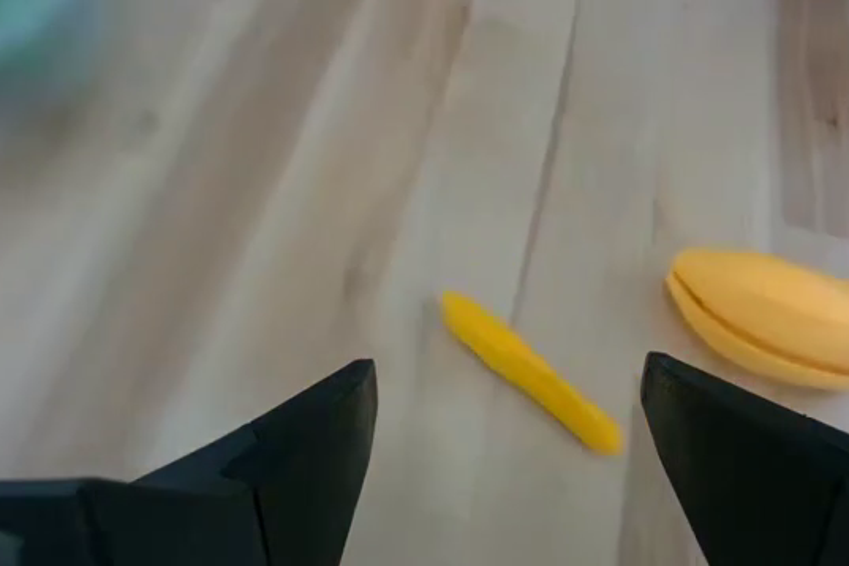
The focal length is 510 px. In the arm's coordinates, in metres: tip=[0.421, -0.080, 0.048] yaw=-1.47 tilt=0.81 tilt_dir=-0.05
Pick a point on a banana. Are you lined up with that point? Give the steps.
Banana: at (813, 313)
Spot straight below the gripper: (469, 424)
Offset right in the image ≈ 0.095 m
Offset up in the image ≈ 0.028 m
Image right, in the arm's axes = (cos(yaw), sin(yaw)) = (cos(-1.47), sin(-1.47)) = (0.101, -0.995)
Image up, in the arm's axes = (-sin(yaw), cos(yaw)) = (0.995, 0.101)
Move = offset right × image right + offset up × image up = 0.095 × (0.101, -0.995) + 0.028 × (0.995, 0.101) = (0.037, -0.092) m
Goal = tip + move = (0.421, -0.080) + (0.037, -0.092) = (0.458, -0.172) m
Length of the move = √(0.037² + (-0.092)²) = 0.099 m
Lined up (within 0.02 m)? 0.099 ≥ 0.02, so no
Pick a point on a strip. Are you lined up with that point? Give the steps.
Strip: at (527, 375)
Spot straight below the gripper: (469, 424)
Offset right in the image ≈ 0.016 m
Offset up in the image ≈ 0.013 m
Image right, in the arm's axes = (cos(yaw), sin(yaw)) = (cos(-1.47), sin(-1.47)) = (0.101, -0.995)
Image up, in the arm's axes = (-sin(yaw), cos(yaw)) = (0.995, 0.101)
Move = offset right × image right + offset up × image up = 0.016 × (0.101, -0.995) + 0.013 × (0.995, 0.101) = (0.015, -0.015) m
Goal = tip + move = (0.421, -0.080) + (0.015, -0.015) = (0.436, -0.095) m
Length of the move = √(0.015² + (-0.015)²) = 0.021 m
Lined up (within 0.02 m)? 0.021 ≥ 0.02, so no
